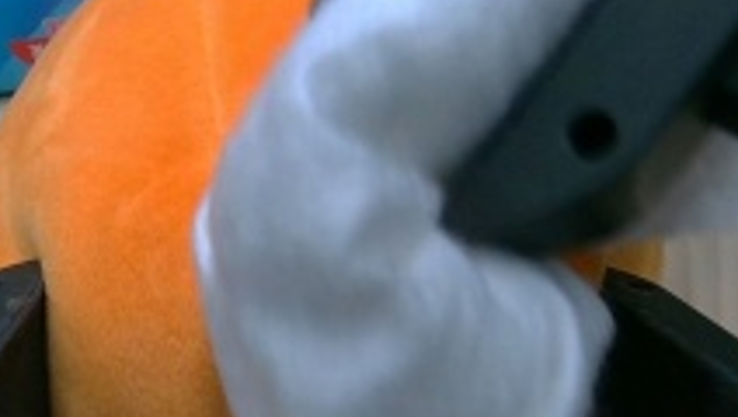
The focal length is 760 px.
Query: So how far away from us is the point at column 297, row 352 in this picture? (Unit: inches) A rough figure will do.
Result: 2
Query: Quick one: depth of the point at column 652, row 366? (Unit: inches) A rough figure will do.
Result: 3
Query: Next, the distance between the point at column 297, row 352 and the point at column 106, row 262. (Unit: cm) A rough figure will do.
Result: 3
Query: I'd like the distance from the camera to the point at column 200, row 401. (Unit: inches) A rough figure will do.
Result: 3
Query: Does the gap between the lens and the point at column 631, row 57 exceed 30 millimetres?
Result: Yes
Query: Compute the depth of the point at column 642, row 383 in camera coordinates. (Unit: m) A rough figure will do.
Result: 0.08
